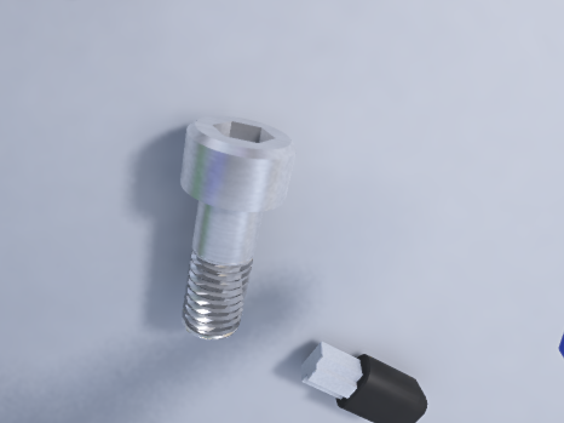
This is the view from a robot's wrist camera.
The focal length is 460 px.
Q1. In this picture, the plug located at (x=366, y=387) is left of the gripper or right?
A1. Right

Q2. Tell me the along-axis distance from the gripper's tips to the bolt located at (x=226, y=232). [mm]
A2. Around 31mm

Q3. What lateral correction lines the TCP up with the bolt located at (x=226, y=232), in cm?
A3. Left by 1cm

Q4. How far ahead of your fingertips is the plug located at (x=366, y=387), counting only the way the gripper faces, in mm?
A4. Around 37mm

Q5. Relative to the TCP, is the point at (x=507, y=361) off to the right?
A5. Yes

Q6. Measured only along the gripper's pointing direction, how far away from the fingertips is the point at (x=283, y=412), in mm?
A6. Around 46mm

